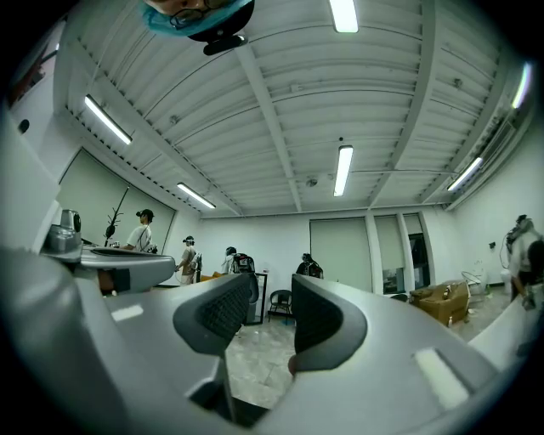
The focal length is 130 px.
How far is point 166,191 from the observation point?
358.9cm

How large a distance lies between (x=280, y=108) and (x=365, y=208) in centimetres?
322.0

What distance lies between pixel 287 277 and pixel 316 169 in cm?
282.7

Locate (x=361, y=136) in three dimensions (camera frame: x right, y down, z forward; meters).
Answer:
(1.378, -1.181, 1.566)

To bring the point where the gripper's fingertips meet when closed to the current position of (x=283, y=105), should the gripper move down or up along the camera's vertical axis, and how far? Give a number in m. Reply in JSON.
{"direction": "up", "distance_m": 1.437}

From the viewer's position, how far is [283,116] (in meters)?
1.514

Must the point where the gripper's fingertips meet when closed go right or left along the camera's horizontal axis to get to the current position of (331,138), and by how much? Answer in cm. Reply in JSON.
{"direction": "right", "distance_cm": 91.5}

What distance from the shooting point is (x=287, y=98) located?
126.7cm

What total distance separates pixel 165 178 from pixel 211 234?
260.0cm

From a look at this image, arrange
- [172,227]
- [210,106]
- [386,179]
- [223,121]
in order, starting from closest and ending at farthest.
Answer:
[210,106], [223,121], [386,179], [172,227]

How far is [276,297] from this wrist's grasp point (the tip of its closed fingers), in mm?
3620

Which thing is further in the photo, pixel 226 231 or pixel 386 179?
pixel 226 231

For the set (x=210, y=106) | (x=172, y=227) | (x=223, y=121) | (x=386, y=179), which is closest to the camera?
(x=210, y=106)

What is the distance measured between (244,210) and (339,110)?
3802mm

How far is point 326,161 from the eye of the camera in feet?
7.054

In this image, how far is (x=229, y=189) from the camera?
327.9 centimetres

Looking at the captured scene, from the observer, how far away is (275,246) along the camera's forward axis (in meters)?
3.782

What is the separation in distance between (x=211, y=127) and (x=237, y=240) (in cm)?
348.3

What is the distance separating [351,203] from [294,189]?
1.779 meters

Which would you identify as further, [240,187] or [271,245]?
[271,245]

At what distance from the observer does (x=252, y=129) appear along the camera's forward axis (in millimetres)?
1728

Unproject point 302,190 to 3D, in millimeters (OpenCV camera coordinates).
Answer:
(736, -545, 3074)

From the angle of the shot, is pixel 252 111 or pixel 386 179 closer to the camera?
pixel 252 111

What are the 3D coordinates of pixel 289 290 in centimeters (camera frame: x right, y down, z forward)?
(46.4, 208.2, 313.1)

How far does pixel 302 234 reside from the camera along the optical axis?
3.669m

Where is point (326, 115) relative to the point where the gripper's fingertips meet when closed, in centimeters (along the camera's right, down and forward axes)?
(74.1, -136.9, 129.5)

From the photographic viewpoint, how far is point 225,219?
4.823 m
